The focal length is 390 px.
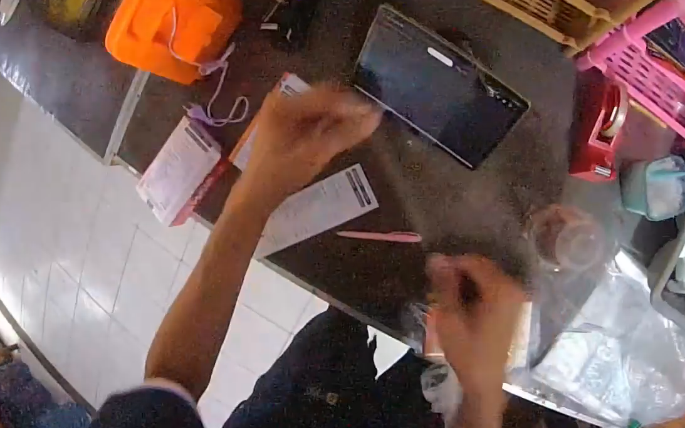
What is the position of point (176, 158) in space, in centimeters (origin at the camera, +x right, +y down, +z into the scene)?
(-29.2, -9.2, 63.0)

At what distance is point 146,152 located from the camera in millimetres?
716

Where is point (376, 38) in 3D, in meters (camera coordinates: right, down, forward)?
(0.057, -0.288, 0.588)

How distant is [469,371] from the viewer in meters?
0.29

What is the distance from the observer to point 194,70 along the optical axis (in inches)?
23.65

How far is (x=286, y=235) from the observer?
2.264 ft

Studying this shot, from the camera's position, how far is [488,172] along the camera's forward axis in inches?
24.16

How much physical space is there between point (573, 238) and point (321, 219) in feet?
1.34

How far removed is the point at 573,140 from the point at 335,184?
1.364 feet

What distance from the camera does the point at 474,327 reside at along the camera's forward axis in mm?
295

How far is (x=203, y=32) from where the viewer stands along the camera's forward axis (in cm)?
54.7

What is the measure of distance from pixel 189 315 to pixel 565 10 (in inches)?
28.57

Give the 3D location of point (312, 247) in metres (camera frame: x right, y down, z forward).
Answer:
(-0.052, 0.059, 0.678)

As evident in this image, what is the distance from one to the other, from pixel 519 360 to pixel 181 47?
0.73 m

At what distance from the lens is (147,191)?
0.65 meters

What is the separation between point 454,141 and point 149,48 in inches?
20.82

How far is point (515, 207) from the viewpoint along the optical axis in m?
0.61
